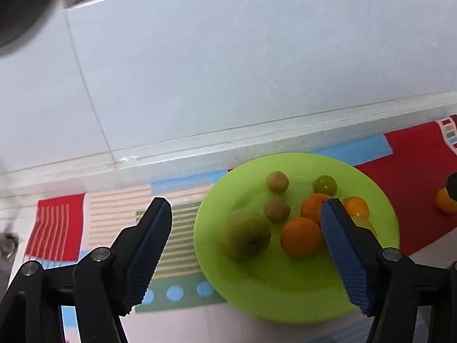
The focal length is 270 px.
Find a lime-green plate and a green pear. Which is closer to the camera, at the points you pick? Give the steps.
Lime-green plate: pixel (283, 298), depth ≈ 20.3 cm
Green pear: pixel (245, 234), depth ≈ 22.8 cm
Comparison: 20.3 < 22.8
Closer to the camera: lime-green plate
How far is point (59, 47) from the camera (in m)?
0.22
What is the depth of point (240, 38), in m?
0.27
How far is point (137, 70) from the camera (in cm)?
26.5
